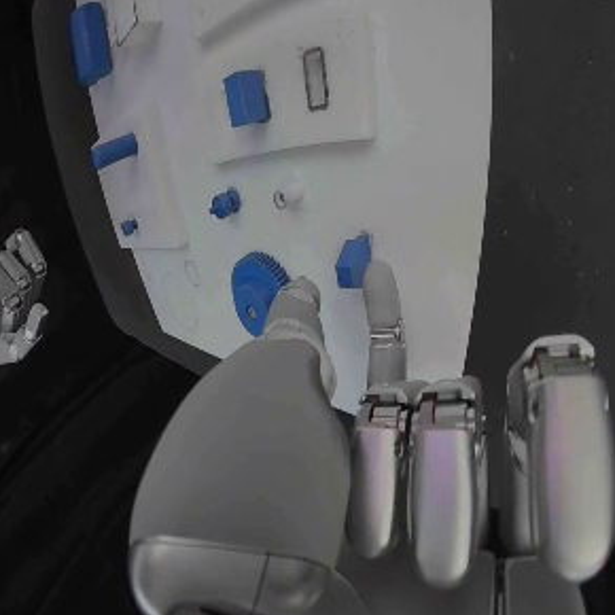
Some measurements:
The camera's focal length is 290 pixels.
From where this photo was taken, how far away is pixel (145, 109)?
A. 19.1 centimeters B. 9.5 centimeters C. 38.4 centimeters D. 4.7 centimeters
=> A
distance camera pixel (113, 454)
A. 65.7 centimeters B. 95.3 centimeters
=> A
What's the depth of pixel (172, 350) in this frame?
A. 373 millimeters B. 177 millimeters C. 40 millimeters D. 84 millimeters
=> A
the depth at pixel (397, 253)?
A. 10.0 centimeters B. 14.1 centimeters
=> B
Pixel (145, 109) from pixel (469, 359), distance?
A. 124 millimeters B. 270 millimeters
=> B
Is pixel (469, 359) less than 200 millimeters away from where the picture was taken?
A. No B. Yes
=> B
